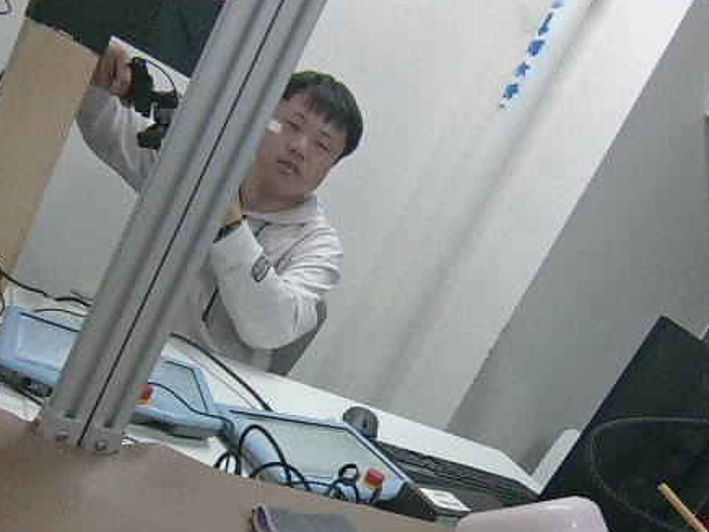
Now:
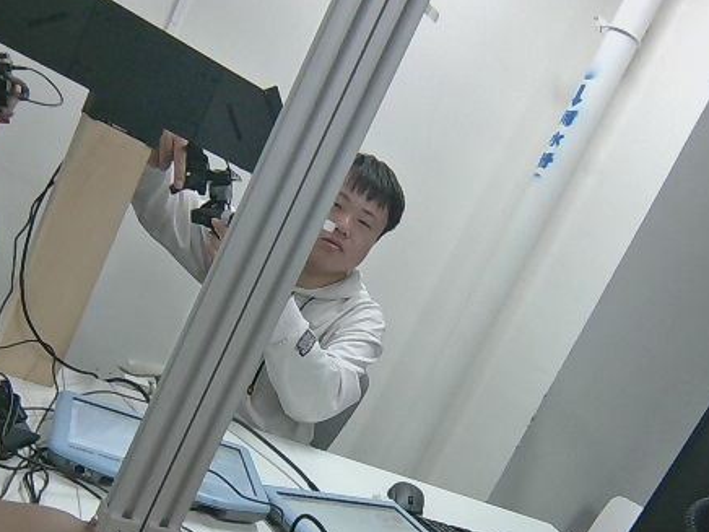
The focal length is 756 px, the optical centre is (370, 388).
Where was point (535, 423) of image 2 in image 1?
[493, 357]
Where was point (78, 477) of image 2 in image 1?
[25, 389]
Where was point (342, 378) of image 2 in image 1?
[298, 304]
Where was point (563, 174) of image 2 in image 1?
[528, 106]
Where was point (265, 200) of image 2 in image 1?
[206, 94]
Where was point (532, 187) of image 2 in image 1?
[497, 118]
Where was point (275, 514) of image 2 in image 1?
[226, 430]
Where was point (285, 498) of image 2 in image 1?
[238, 416]
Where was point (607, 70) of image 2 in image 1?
[574, 0]
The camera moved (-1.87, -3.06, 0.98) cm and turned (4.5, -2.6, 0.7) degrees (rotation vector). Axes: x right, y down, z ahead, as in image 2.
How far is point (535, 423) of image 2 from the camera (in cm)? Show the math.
In image 1: (493, 357)
Lens distortion: small
Without the rotation = (493, 357) rotated by (-4.5, 2.6, -0.7) degrees = (528, 415)
Shift in y = 415 - 423 = -8 px, too small to triangulate
Estimated depth ≈ 250.2 cm
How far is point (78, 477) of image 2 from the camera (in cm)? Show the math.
In image 1: (25, 389)
Lens distortion: small
Without the rotation = (25, 389) rotated by (-4.5, 2.6, -0.7) degrees = (65, 452)
Shift in y = 452 - 477 = -25 px
Pixels from centre = 452 - 388 = 64 px
Depth = (focal length × move down - pixels from centre × move ahead) / shift = (756 × (-3.06) - 64 × 0.98) / (-25) = (-2313.36 - 62.72) / (-25) = -2376.08 / (-25) = 95.0 cm
